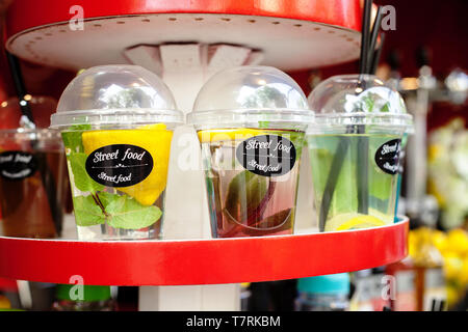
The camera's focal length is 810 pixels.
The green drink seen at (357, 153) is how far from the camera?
The camera is 0.675 metres from the green drink seen at (357, 153).
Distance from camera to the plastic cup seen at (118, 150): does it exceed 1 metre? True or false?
false
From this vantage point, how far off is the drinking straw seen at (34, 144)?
0.715 metres.
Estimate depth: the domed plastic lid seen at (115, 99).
The camera is 0.620 metres from the domed plastic lid seen at (115, 99).
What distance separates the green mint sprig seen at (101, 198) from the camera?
The camera is 0.619 metres from the green mint sprig seen at (101, 198).
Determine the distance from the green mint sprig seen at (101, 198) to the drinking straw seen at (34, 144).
Around 0.129 metres, point to point.
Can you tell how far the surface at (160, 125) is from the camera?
0.622 metres or so.
